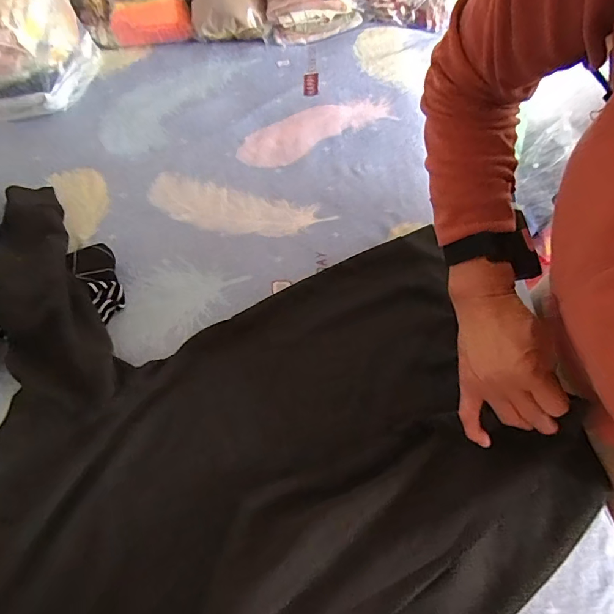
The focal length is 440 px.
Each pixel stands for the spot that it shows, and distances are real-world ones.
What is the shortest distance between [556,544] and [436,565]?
0.429 feet

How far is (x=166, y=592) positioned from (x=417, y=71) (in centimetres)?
94.0

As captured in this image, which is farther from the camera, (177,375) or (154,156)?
(154,156)

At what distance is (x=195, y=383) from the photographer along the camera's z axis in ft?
1.747

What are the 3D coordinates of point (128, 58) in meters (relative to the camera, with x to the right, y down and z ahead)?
(-0.422, -0.583, 0.994)

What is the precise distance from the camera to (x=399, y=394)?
0.530 m

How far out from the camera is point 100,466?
1.591 feet

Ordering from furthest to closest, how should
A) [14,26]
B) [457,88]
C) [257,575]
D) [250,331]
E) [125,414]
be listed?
[14,26]
[250,331]
[125,414]
[257,575]
[457,88]

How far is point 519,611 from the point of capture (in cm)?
42.9

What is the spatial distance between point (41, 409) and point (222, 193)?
0.410 metres

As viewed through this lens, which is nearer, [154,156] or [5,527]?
[5,527]

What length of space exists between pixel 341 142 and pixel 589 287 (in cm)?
56.1

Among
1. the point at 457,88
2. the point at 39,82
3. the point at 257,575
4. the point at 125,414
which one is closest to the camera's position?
the point at 457,88

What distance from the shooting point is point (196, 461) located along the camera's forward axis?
19.27 inches

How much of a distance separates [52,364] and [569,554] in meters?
0.596

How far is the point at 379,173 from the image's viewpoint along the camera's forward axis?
73.3 centimetres

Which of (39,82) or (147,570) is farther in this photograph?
(39,82)

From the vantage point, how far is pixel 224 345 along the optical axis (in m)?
0.559

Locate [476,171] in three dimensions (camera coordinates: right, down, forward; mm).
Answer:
(152, -123, 402)

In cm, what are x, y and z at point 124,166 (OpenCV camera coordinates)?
(-34.2, -26.2, 79.6)

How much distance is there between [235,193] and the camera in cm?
71.5

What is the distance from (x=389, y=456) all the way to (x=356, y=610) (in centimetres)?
14.0

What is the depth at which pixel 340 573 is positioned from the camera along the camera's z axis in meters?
0.422
